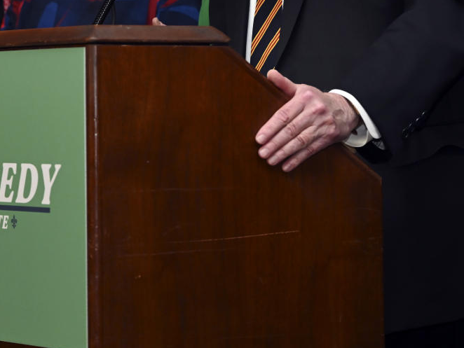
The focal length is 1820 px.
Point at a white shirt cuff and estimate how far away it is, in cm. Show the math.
Position in the image: (363, 127)
Edges: (340, 89), (367, 143)
Apparent span = √((367 − 340)² + (143 − 89)²) = 60 px
Real span ≈ 7.4 cm
Depth = focal length × real span ÷ apparent span = 1820 × 7.4 ÷ 60 = 224.5 cm
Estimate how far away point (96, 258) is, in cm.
195.4
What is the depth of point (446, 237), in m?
2.351
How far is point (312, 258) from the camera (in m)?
2.102
